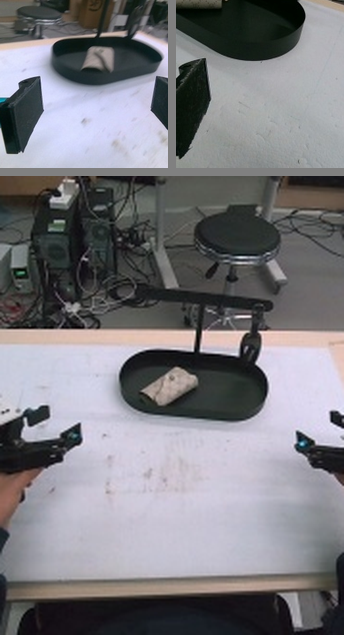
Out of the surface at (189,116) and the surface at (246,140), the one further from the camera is the surface at (246,140).
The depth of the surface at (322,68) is 24.4 cm.
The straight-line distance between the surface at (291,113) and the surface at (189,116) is 12.8 cm.
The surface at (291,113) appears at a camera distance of 19.7 cm.
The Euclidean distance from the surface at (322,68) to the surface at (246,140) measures 13.5 cm.
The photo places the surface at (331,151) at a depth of 17.3 cm.
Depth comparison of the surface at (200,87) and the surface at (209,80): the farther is the surface at (209,80).
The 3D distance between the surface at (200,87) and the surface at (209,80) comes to 12.3 cm.
